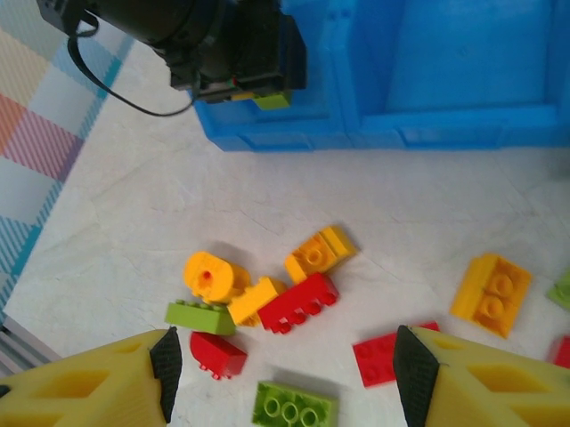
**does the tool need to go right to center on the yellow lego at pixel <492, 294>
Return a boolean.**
true

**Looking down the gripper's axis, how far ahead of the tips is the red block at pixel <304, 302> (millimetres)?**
154 millimetres

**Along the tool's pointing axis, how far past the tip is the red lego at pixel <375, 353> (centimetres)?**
11.7 centimetres

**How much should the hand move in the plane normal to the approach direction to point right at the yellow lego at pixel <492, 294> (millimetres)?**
137 millimetres to the right; 75 millimetres down

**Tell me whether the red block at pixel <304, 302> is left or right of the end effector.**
right

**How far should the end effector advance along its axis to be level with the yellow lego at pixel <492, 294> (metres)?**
0.114 metres

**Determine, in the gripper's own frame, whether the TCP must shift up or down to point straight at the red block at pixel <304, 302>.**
down

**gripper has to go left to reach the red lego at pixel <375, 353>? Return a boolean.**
false

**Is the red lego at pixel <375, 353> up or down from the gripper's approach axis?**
down

